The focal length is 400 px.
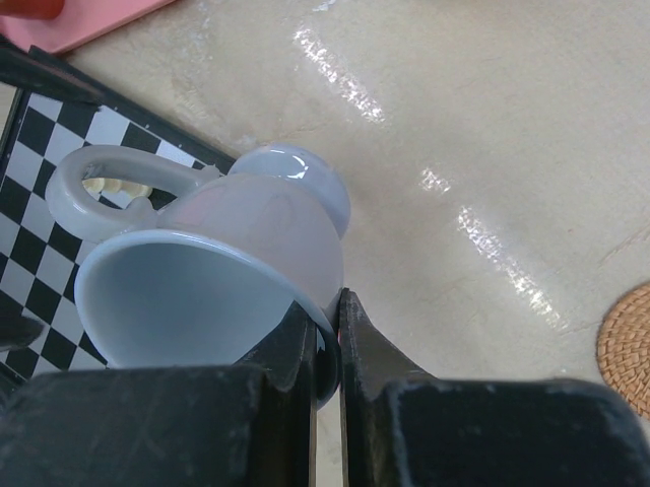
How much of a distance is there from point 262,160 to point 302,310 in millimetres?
86

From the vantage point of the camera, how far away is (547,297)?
0.958 ft

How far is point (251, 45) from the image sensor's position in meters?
0.327

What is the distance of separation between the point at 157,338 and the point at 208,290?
27 millimetres

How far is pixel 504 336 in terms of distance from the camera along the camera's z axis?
0.992 feet

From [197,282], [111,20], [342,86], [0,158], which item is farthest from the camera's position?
[0,158]

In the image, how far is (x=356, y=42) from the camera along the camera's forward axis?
306 millimetres

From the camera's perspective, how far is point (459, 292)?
30.7 cm

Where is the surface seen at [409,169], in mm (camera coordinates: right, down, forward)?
(59, -61, 307)

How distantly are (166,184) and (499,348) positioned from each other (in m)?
0.264

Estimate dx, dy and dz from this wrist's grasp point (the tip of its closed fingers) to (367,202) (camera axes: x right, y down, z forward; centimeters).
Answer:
(2.8, -5.5, 16.8)

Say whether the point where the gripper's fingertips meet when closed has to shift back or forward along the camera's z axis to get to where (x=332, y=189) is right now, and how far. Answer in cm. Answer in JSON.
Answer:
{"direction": "forward", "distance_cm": 2.6}

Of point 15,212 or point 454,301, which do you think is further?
point 15,212

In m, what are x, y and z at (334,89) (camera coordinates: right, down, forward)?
(0.001, -0.126, 0.314)

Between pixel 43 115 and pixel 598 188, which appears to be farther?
pixel 43 115

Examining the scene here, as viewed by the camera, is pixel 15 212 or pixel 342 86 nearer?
pixel 342 86

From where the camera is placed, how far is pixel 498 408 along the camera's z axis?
0.104 feet

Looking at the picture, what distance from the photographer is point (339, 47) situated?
310mm

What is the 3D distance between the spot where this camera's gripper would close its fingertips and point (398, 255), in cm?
17.5

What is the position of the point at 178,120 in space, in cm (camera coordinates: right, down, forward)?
(-13.7, -11.4, 35.1)

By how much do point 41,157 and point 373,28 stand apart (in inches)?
12.56

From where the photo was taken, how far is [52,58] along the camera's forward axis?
351mm

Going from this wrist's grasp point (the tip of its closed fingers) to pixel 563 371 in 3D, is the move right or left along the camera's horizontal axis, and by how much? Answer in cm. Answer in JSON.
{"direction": "right", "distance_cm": 2.1}

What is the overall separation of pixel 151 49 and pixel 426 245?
0.293 metres

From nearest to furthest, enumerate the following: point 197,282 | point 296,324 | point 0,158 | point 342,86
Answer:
point 296,324 → point 197,282 → point 342,86 → point 0,158

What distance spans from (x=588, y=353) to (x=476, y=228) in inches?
4.78

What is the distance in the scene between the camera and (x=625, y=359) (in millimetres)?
280
